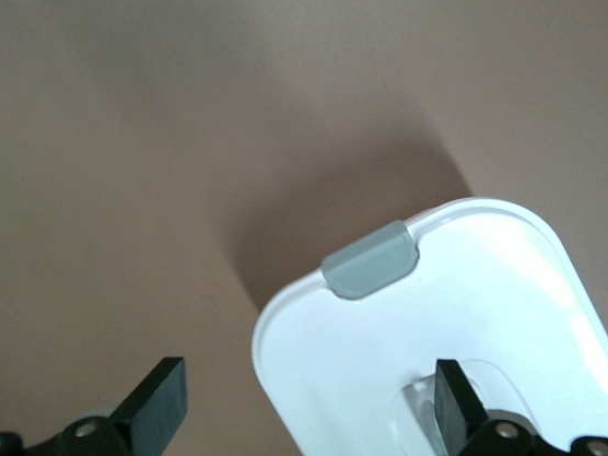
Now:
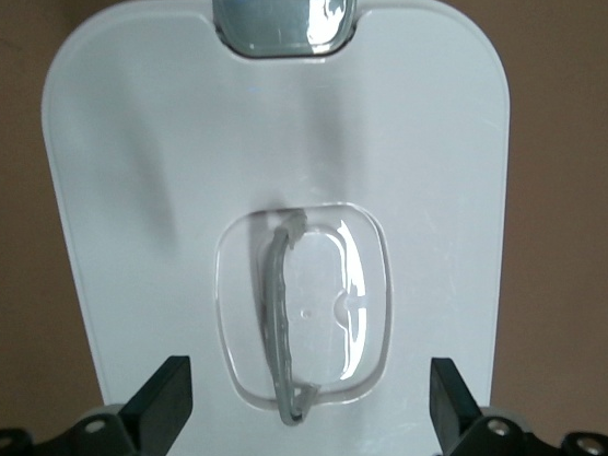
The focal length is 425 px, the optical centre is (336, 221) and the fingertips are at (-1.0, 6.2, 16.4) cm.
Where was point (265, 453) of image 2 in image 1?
out of view
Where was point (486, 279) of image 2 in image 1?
[605, 371]
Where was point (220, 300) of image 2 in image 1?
[403, 445]
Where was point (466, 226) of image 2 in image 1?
[566, 340]
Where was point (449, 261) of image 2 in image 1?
[566, 369]
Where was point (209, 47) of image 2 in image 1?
[333, 304]
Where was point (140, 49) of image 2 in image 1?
[295, 322]
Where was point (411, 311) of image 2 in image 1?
[552, 414]
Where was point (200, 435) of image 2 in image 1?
out of view
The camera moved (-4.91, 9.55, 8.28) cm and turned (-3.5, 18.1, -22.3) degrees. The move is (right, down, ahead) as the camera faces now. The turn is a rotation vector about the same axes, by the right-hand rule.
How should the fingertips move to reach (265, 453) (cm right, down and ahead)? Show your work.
Match in image 1: out of view, so can't triangulate
Depth by eye: about 27.0 cm
Right of the camera: about -4.6 cm
Down from the camera: about 14.9 cm
Offset = (right, down, depth) - fingertips = (-4.6, 14.9, 27.0) - (-1.0, 6.2, 16.4) = (-3.6, 8.7, 10.6) cm
Between the fingers? no
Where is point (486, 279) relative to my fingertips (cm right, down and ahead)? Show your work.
Match in image 1: (605, 371)
Lens distortion: small
With the camera's turn undone = (605, 371) rotated by (3.5, -18.1, 22.3) degrees = (384, 383)
Parallax in y = 383 - 279 = 104 px
Pixels from centre = 383 - 221 = 162 px
Depth = (focal length * move down - pixels from centre * move ahead) / parallax = (425 * 9.55 - 162 * 8.28) / 104 = (4058.75 - 1341.36) / 104 = 2717.39 / 104 = 26.1 cm
Right of the camera = (x - centre x) * depth / focal length = (486 - 336) * 26.1 / 425 = 9.2 cm
Down from the camera = (y - centre y) * depth / focal length = (279 - 221) * 26.1 / 425 = 3.6 cm
Offset = (right, down, depth) - fingertips = (9.2, 3.6, 26.1) - (-1.0, 6.2, 16.4) = (10.2, -2.6, 9.7) cm
Between the fingers? no
